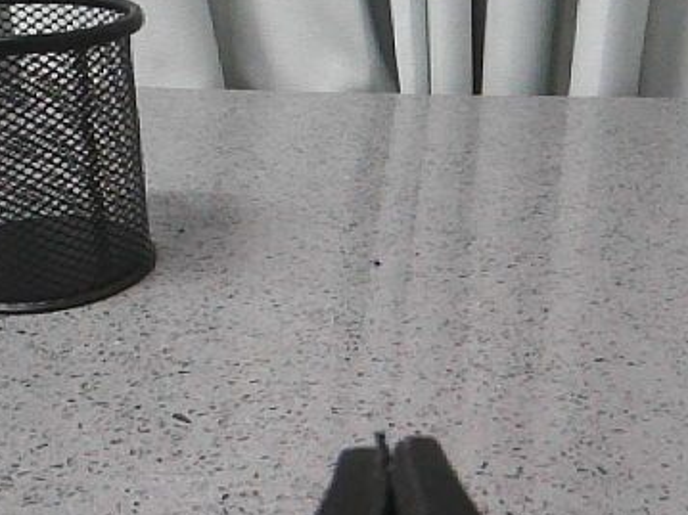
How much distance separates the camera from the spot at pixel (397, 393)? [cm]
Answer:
28.5 cm, roughly.
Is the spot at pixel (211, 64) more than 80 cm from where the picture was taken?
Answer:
No
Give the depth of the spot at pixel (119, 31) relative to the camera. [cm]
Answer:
Close to 31.3 cm.
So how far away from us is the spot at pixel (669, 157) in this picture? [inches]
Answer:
The camera is 19.0 in from the spot at pixel (669, 157).
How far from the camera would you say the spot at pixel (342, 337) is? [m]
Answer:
0.317 m.
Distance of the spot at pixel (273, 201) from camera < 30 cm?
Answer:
No
